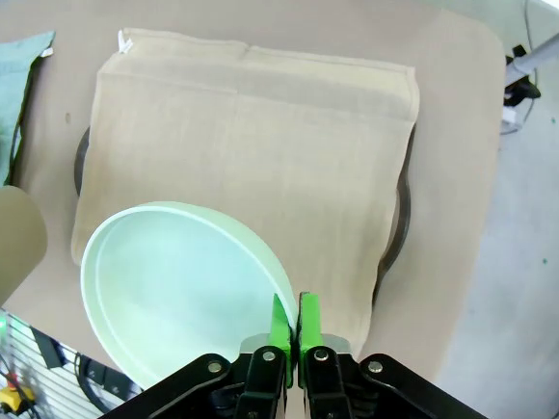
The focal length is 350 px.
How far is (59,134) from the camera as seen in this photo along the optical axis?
452 mm

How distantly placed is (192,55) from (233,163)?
15.6 centimetres

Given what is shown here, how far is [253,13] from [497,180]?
1221 mm

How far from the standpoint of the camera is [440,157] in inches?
15.16

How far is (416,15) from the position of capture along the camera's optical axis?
378 millimetres

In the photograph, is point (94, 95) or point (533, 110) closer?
point (94, 95)

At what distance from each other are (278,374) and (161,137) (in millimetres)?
389

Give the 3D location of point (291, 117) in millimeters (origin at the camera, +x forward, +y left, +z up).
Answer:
(401, -14, 107)

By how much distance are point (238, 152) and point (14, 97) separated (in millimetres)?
423

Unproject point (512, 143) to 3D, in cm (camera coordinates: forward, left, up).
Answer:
(119.5, -94.7, 27.8)

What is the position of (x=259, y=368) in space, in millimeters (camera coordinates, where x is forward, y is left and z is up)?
(94, 6, -46)

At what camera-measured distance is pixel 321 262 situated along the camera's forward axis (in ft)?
1.301

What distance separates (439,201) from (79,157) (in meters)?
0.484

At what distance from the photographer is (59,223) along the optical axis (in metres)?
0.458

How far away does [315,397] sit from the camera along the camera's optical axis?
83 millimetres

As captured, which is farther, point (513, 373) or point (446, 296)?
point (513, 373)

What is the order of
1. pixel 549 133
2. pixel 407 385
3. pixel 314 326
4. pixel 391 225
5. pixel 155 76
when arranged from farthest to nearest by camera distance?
pixel 549 133
pixel 155 76
pixel 391 225
pixel 314 326
pixel 407 385

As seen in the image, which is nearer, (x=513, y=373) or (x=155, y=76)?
(x=155, y=76)

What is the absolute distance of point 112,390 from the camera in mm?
607

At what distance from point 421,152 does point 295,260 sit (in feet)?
0.643

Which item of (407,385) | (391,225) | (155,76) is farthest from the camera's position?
(155,76)

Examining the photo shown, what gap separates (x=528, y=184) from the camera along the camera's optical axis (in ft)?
3.910

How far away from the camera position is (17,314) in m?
0.484
